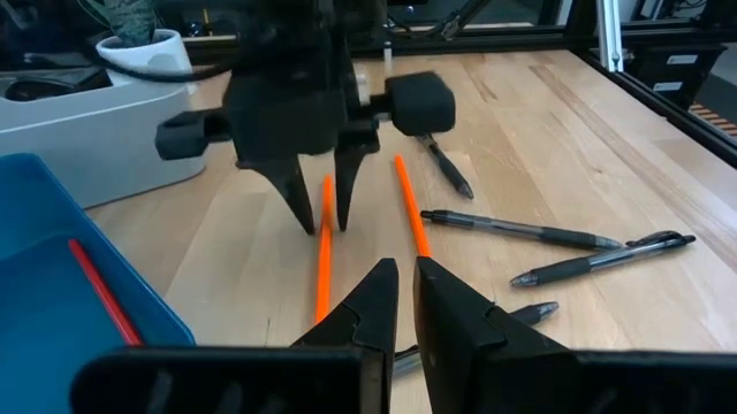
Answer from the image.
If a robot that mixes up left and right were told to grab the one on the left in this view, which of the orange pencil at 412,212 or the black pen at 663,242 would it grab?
The black pen.
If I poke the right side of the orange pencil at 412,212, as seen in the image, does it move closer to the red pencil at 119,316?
Yes.
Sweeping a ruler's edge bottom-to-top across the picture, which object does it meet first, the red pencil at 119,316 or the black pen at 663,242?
The red pencil.
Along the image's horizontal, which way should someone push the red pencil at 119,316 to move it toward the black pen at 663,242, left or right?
Right.
